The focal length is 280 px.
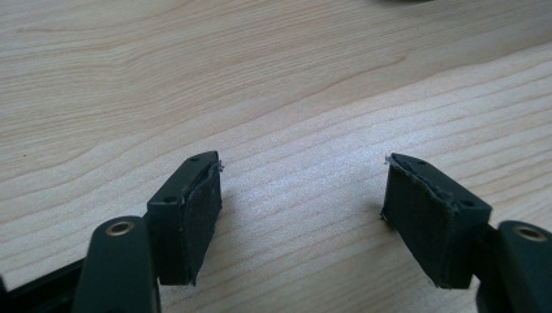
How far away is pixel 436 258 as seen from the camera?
80mm

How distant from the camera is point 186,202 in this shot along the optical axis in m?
0.070

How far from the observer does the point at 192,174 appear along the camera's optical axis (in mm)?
83

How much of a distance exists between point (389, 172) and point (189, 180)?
80mm

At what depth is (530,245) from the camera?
6.2cm

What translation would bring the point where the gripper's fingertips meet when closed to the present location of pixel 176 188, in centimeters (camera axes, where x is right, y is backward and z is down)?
(-3.6, 3.9, 0.1)

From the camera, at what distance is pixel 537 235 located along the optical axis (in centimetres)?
6.6

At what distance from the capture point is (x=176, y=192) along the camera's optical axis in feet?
0.237

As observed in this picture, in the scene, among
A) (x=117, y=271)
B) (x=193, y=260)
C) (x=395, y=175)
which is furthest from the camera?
(x=395, y=175)

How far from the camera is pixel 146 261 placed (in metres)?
0.056

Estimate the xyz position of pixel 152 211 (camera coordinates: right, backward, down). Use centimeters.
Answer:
(-3.0, -6.8, 1.3)

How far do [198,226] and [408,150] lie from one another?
5.09 inches

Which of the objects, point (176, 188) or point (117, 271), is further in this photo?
point (176, 188)

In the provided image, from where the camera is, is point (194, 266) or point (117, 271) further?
point (194, 266)

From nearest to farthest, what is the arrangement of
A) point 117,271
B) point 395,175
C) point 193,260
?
point 117,271 < point 193,260 < point 395,175

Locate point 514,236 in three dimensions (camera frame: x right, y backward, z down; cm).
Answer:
(5.5, -6.4, 1.8)

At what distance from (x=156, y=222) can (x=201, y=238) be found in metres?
0.016

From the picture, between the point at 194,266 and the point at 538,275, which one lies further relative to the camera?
the point at 194,266

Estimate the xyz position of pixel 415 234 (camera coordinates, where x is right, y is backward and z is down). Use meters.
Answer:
(0.045, -0.090, 0.025)

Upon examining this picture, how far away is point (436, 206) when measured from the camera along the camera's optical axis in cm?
8.0

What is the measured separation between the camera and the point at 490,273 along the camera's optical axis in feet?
0.225

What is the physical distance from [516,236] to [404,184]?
0.114 ft

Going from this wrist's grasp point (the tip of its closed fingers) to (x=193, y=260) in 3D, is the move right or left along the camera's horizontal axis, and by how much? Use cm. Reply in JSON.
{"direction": "left", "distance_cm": 3.1}

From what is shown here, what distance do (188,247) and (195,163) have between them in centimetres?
2.9

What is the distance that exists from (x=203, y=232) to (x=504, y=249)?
0.075 m

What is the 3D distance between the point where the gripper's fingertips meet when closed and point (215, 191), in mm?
36
